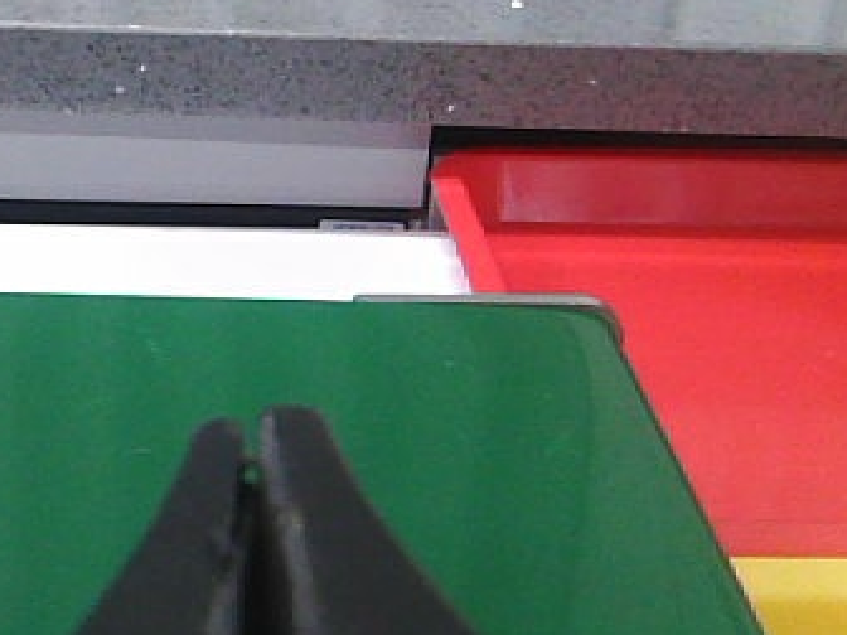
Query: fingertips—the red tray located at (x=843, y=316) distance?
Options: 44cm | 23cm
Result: 44cm
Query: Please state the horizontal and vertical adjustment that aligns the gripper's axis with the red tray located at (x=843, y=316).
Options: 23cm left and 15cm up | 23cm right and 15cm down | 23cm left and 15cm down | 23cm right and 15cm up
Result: 23cm right and 15cm down
